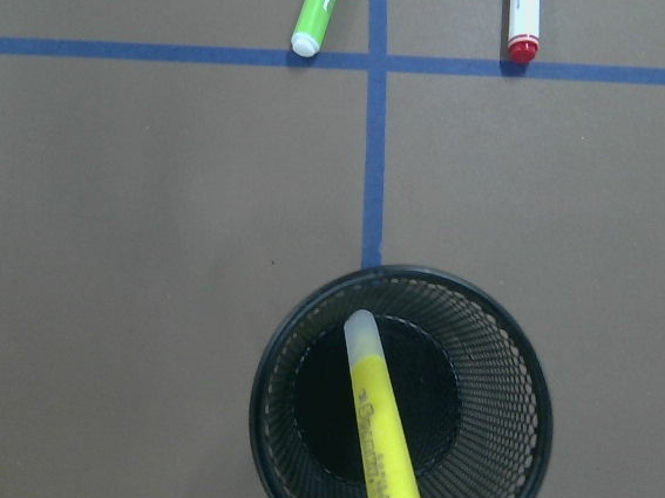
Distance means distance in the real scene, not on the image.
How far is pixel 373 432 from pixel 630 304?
171 mm

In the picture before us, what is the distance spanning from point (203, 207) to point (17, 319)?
102mm

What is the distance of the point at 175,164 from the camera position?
0.280 metres

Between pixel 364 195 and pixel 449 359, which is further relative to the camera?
pixel 364 195

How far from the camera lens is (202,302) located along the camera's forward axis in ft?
0.869

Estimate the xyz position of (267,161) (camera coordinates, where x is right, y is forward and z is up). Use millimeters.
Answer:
(-33, 281, 45)

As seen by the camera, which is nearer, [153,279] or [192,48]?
[153,279]

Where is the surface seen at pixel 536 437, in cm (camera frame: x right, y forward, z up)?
(6.8, 18.0, -6.3)

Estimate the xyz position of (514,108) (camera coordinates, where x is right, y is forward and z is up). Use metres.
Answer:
(0.097, 0.289, 0.075)

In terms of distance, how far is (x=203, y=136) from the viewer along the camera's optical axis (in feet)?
0.929

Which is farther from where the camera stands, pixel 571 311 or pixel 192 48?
pixel 192 48

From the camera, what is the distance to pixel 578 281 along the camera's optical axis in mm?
268

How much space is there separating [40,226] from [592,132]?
11.30 inches

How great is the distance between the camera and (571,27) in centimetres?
29.9

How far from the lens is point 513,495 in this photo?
174 millimetres

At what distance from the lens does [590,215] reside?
276 millimetres

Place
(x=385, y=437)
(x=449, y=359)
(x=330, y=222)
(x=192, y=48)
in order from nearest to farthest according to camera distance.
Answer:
(x=385, y=437) → (x=449, y=359) → (x=330, y=222) → (x=192, y=48)

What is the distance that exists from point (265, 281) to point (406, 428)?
0.096 metres

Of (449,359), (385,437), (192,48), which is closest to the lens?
(385,437)

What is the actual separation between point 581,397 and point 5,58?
34.1cm

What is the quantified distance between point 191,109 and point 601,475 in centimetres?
26.9

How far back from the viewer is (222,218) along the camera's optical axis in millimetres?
274

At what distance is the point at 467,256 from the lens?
10.66 inches
